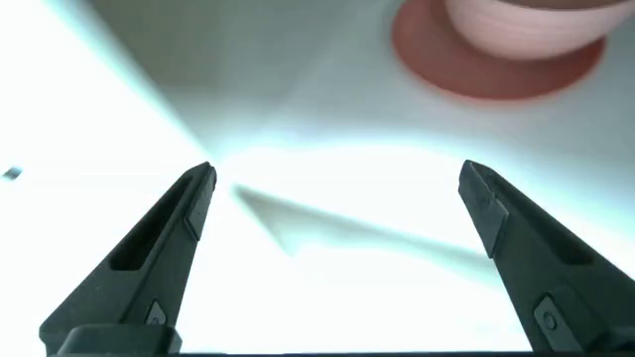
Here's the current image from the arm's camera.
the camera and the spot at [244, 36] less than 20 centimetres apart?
no

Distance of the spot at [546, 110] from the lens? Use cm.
The spot at [546, 110] sits about 23.9 centimetres away.

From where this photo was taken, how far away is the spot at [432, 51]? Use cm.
That's 27.6 centimetres.

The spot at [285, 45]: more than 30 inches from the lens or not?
no

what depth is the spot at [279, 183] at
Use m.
0.258 metres, roughly.

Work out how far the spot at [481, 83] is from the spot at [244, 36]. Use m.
It comes to 0.225 metres.

